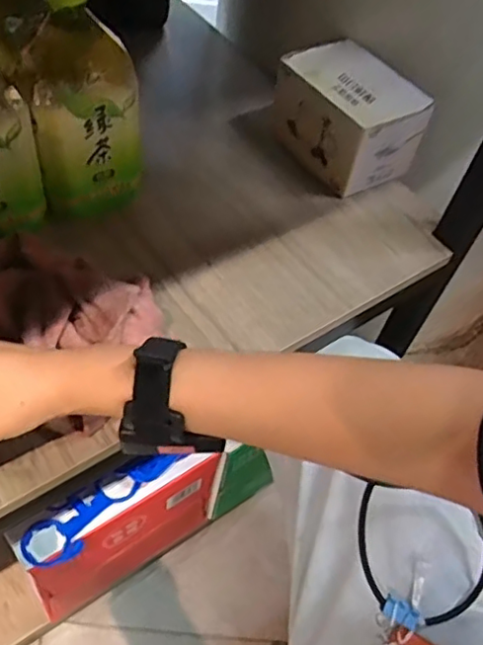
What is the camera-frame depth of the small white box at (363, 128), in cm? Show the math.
Opposite edges: (279, 64), (412, 161)
True size parallel to the image plane ~ 16.9 cm
Size in the image = sqrt((412 - 279)**2 + (161 - 64)**2) = 165 px
Focal length ~ 600 px
Depth = focal length * true size / size in the image = 600 * 16.9 / 165 = 61.5 cm
